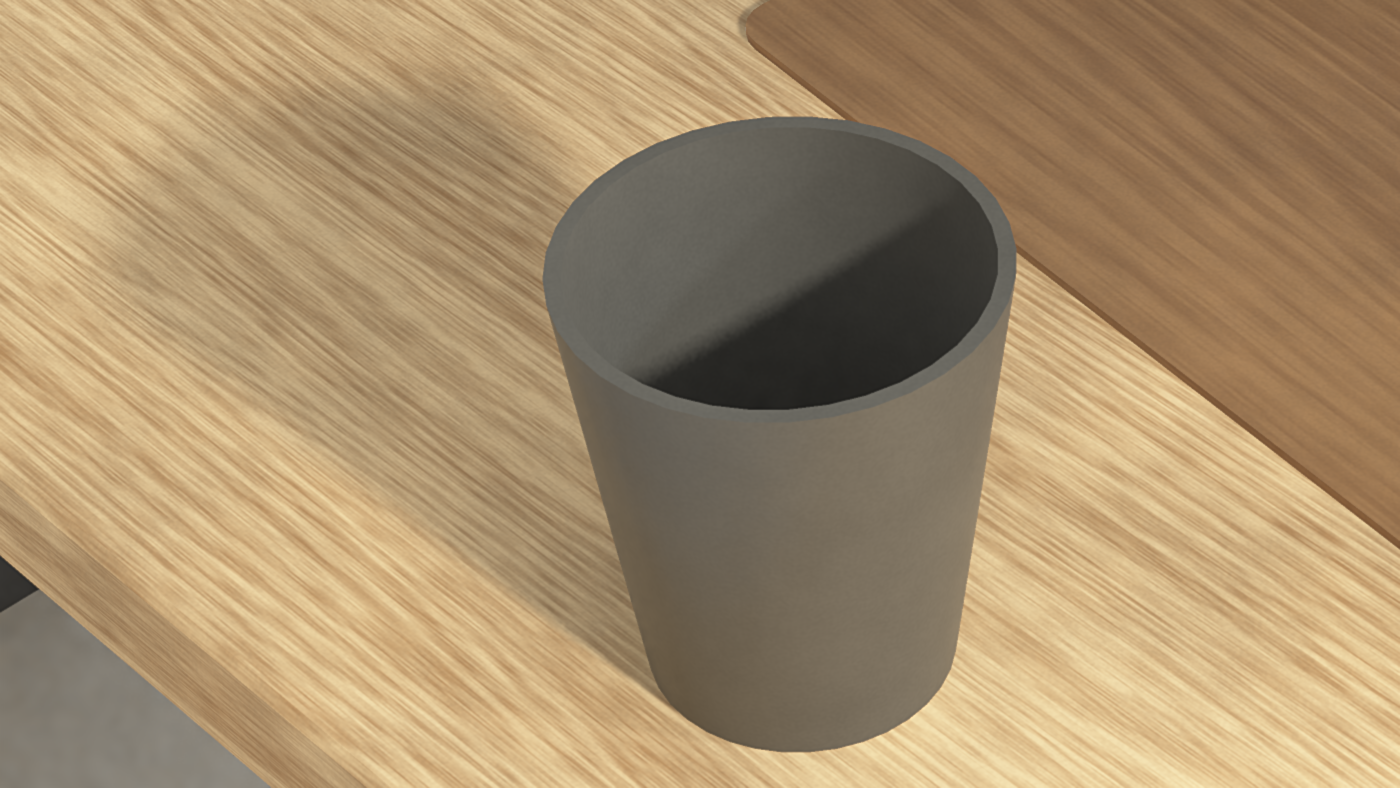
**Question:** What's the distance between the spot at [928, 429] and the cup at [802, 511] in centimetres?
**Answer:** ~2.4 cm

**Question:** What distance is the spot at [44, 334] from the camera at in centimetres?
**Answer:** ~90.4 cm

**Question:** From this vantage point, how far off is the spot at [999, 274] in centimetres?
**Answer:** ~76.7 cm

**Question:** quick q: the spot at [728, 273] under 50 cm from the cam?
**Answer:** No

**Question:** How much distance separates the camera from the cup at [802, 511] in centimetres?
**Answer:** ~76.0 cm

